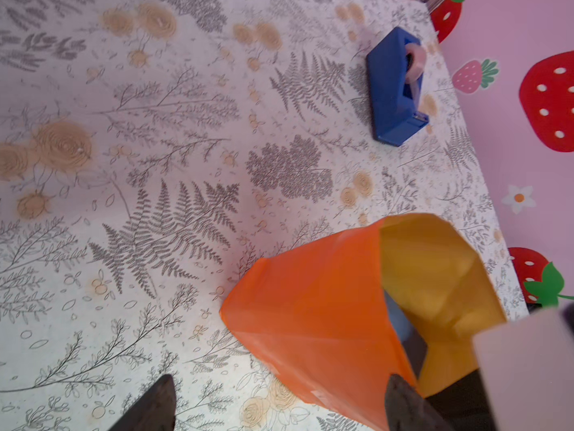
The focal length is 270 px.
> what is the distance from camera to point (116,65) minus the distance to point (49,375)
Point (116,65) sits 75 millimetres further back.
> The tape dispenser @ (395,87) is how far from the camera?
The camera is 426 millimetres from the tape dispenser @ (395,87).
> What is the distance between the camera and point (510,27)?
581 millimetres.
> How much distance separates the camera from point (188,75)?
It's roughly 313 millimetres from the lens.
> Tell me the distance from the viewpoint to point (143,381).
Its depth is about 230 millimetres.
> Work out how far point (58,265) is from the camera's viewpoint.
Looks like 220 millimetres.
